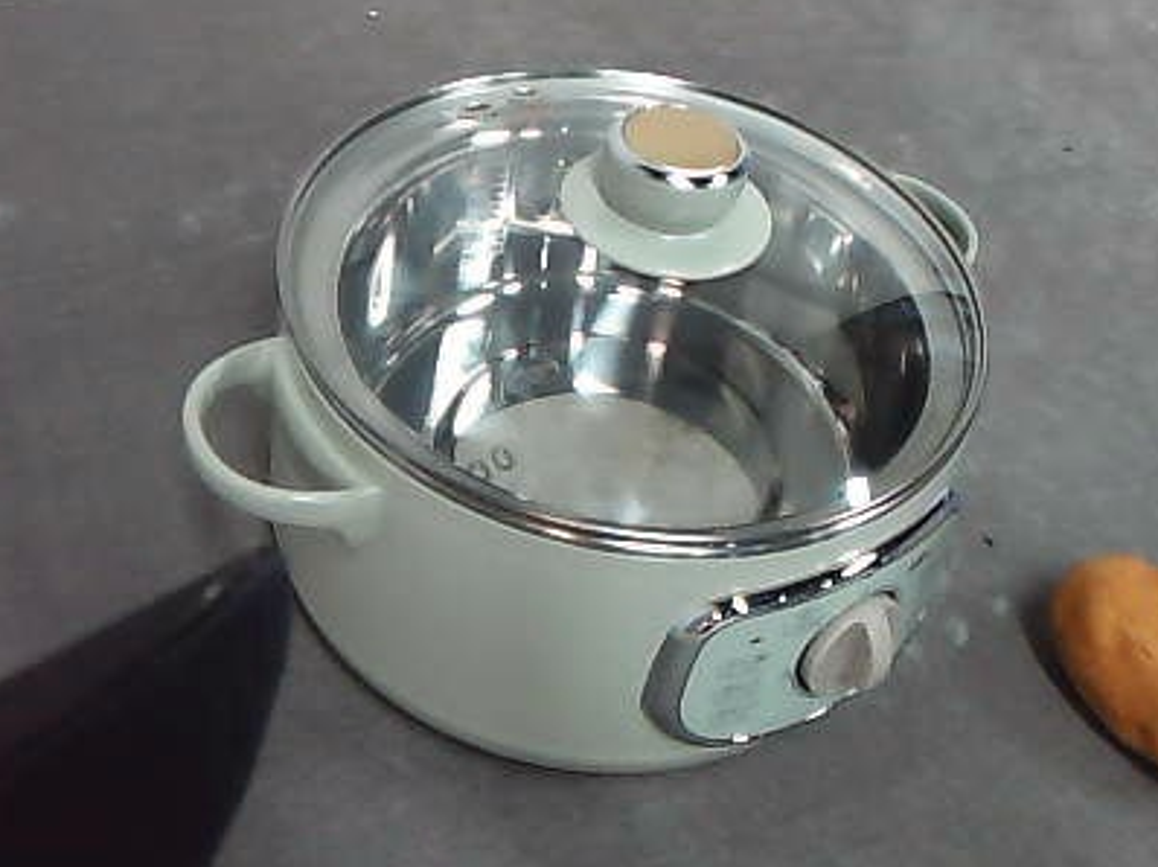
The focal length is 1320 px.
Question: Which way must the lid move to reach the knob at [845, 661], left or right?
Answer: Right.

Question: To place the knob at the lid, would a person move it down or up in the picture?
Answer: Up.

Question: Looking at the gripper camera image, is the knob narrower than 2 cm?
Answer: No.

